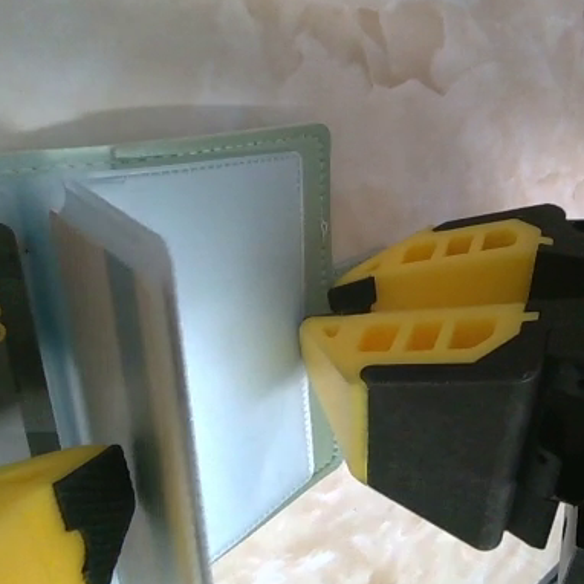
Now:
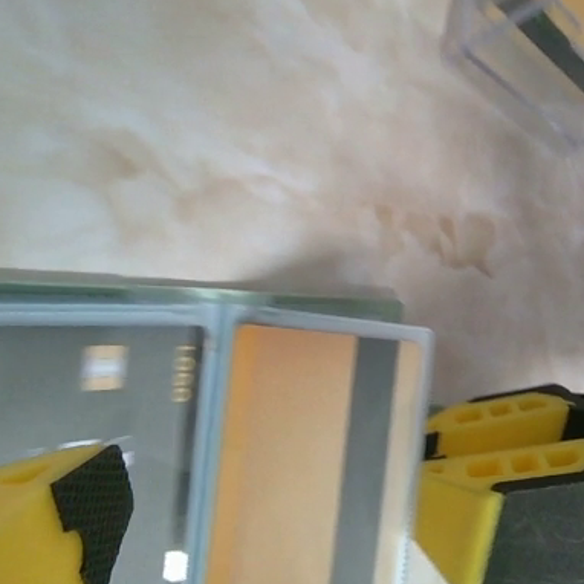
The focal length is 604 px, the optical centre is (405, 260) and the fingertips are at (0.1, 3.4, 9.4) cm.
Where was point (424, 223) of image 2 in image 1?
[333, 20]
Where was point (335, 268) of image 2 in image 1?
[189, 104]
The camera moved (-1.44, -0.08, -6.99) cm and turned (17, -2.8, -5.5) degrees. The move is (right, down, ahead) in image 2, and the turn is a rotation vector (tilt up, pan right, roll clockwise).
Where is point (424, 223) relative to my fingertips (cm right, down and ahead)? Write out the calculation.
In image 1: (333, 20)
Lens distortion: small
Without the rotation = (333, 20) rotated by (-17, 2.8, 5.5) degrees = (380, 207)
Disparity in x = 380 − 424 = -44 px
Pixels from centre = 380 − 405 = -25 px
Depth = (focal length × move right − pixels from centre × move ahead) ÷ disparity = (604 × (-1.44) − (-25) × (-6.99)) ÷ (-44) = (-869.76 − 174.75) ÷ (-44) = -1044.51 ÷ (-44) = 23.7 cm
Right of the camera = (x − centre x) × depth ÷ focal length = (424 − 405) × 23.7 ÷ 604 = 0.7 cm
Down from the camera = (y − centre y) × depth ÷ focal length = (223 − 260) × 23.7 ÷ 604 = -1.5 cm
From the fingertips = (right, down, depth) − fingertips = (0.7, -1.5, 23.7) − (0.1, 3.4, 9.4) = (0.6, -4.9, 14.3) cm
Between the fingers? no
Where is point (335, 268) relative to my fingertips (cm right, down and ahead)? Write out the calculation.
In image 1: (189, 104)
Lens distortion: small
Without the rotation = (189, 104) rotated by (-17, 2.8, 5.5) degrees = (235, 270)
Disparity in x = 235 − 335 = -100 px
Pixels from centre = 235 − 405 = -170 px
Depth = (focal length × move right − pixels from centre × move ahead) ÷ disparity = (604 × (-1.44) − (-170) × (-6.99)) ÷ (-100) = (-869.76 − 1188.3) ÷ (-100) = -2058.06 ÷ (-100) = 20.6 cm
Right of the camera = (x − centre x) × depth ÷ focal length = (335 − 405) × 20.6 ÷ 604 = -2.4 cm
Down from the camera = (y − centre y) × depth ÷ focal length = (268 − 260) × 20.6 ÷ 604 = 0.3 cm
From the fingertips = (right, down, depth) − fingertips = (-2.4, 0.3, 20.6) − (0.1, 3.4, 9.4) = (-2.5, -3.1, 11.2) cm
Between the fingers? no
